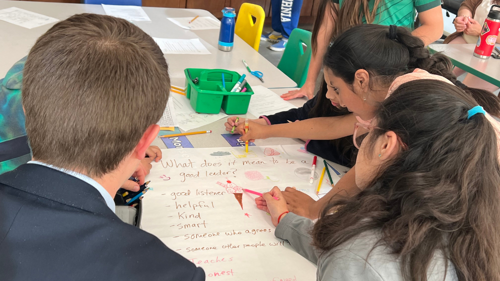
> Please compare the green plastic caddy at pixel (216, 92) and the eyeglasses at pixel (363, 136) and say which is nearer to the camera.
eyeglasses
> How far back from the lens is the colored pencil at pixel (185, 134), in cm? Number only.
182.6
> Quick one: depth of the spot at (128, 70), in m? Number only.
1.170
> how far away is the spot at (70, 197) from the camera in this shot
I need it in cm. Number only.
111.8
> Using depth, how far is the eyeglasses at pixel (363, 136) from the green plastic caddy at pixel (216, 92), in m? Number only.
0.529
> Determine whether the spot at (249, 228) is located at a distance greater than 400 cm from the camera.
nope
